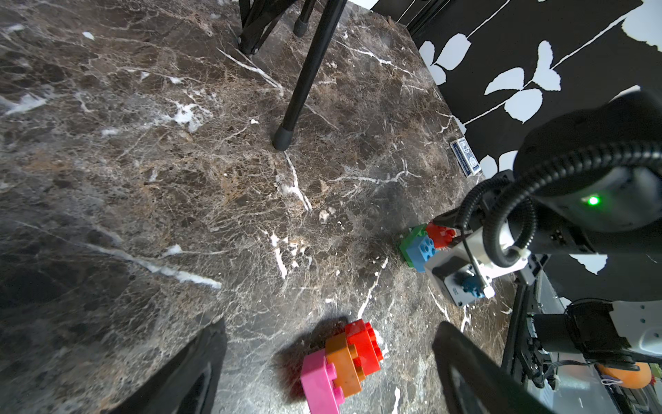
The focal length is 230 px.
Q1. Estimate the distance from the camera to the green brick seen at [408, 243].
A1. Approx. 32.1 centimetres.

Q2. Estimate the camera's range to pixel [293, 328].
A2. Approx. 20.0 centimetres.

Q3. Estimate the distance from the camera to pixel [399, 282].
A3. Approx. 30.2 centimetres.

